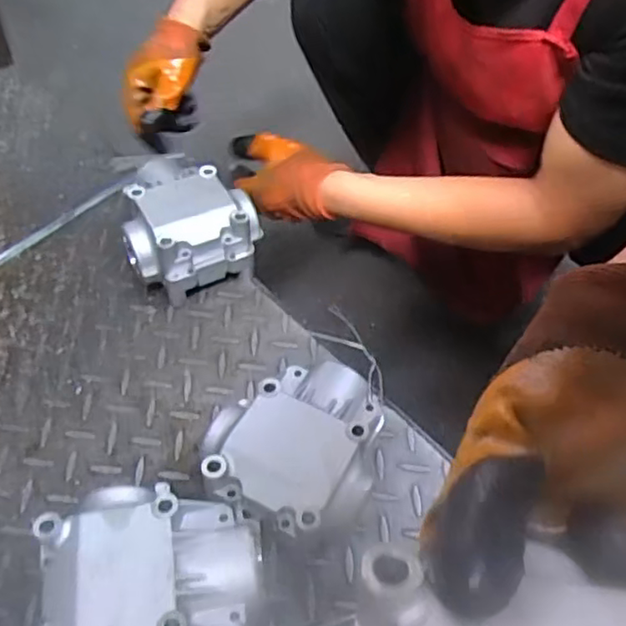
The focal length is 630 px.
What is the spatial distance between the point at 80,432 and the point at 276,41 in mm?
800

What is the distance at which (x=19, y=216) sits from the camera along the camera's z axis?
2.436 ft

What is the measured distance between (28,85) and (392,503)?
2.467ft

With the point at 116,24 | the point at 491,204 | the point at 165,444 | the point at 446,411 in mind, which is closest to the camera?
the point at 165,444

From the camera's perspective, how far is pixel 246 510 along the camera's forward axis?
0.486m

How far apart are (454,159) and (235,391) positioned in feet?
1.330

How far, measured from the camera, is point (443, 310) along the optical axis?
1.042m

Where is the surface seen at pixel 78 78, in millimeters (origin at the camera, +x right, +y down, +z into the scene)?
(-639, -639, 1722)

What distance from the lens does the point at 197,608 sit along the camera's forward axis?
427 millimetres

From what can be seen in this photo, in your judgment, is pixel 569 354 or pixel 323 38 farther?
pixel 323 38

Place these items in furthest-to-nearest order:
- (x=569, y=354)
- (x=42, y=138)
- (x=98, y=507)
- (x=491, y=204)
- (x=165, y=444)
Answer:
(x=42, y=138) > (x=491, y=204) > (x=165, y=444) > (x=98, y=507) > (x=569, y=354)

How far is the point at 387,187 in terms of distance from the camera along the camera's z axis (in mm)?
666

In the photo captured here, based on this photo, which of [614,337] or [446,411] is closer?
[614,337]

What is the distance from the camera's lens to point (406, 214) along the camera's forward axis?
0.661 meters

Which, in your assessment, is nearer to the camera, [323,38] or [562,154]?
[562,154]

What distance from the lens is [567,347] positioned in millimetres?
217

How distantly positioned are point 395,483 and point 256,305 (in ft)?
0.772

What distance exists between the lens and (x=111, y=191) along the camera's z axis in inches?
29.44

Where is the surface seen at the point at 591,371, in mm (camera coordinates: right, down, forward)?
(94, 20, 212)

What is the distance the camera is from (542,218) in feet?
2.052

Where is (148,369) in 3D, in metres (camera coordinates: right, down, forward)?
(-0.161, 0.055, 0.619)

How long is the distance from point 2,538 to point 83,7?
63.79 inches

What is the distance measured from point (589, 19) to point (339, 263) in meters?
0.589
